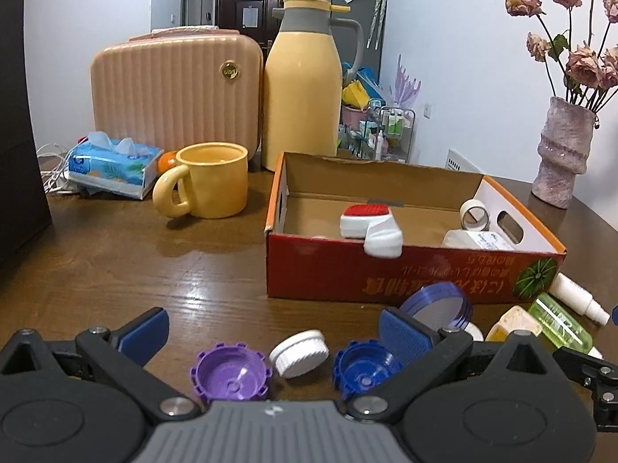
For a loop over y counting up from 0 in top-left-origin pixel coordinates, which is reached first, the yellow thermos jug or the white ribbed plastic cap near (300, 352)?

the yellow thermos jug

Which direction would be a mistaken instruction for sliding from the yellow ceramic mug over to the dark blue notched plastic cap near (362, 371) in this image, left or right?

left

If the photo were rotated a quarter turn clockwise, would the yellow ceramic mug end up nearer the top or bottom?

top

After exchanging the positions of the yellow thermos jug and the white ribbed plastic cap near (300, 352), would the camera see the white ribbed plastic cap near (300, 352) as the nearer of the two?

no

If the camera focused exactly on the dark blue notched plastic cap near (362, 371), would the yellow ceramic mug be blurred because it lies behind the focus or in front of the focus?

behind the focus

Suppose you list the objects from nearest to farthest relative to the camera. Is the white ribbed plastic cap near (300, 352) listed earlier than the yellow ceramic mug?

yes

